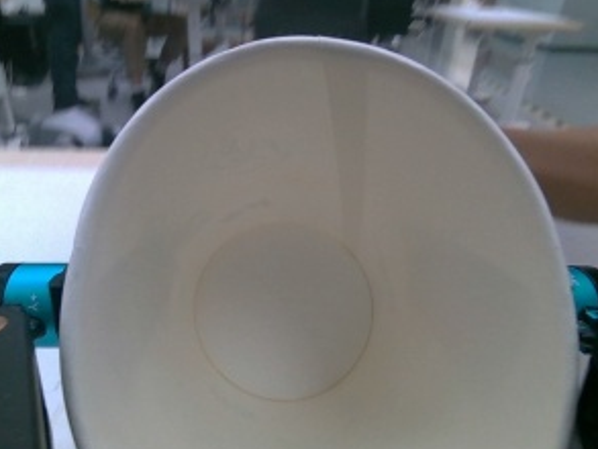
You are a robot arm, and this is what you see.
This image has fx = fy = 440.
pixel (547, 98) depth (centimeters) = 331.6
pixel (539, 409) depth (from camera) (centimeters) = 7.2
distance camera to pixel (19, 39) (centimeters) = 288.6
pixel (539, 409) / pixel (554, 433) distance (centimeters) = 0.4
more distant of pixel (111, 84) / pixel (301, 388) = pixel (111, 84)
